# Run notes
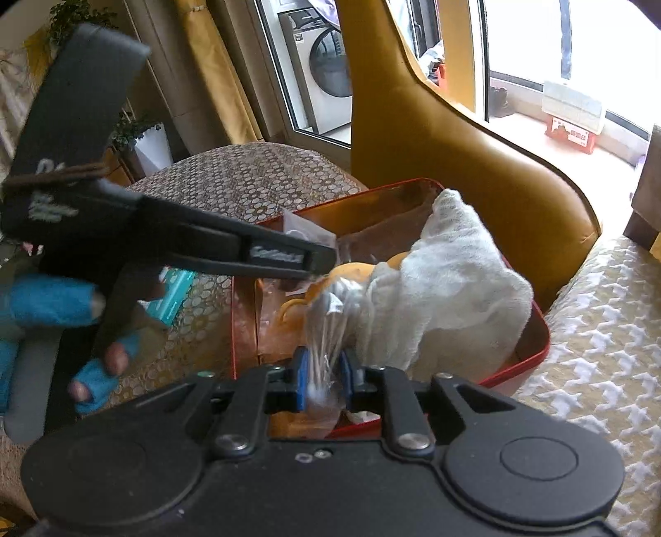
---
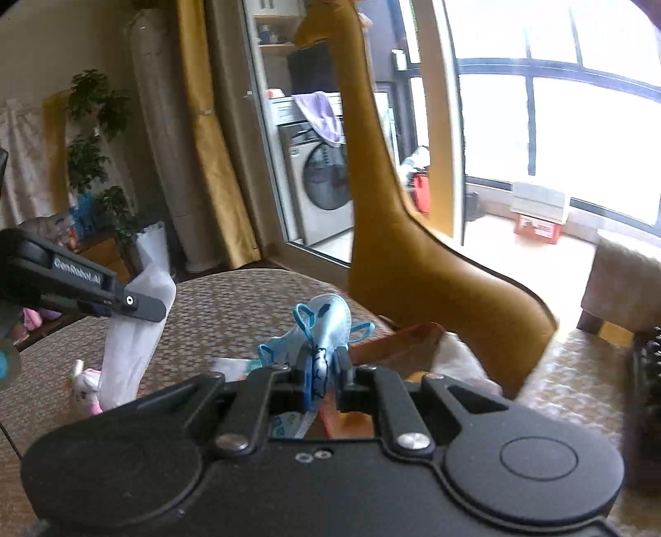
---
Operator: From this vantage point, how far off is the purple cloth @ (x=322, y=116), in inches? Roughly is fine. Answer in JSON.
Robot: {"result_in": 69}
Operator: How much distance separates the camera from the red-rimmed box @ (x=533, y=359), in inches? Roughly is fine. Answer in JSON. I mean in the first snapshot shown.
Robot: {"result_in": 5}
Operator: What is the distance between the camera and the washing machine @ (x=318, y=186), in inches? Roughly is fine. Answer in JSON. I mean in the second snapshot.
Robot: {"result_in": 75}
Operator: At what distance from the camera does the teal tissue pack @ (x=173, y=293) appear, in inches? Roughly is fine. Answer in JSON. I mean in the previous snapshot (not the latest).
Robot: {"result_in": 11}
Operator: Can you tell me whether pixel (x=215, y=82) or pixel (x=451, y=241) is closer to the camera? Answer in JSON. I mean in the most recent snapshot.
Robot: {"result": "pixel (x=451, y=241)"}
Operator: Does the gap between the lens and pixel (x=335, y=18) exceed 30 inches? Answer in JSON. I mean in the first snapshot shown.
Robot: {"result": true}
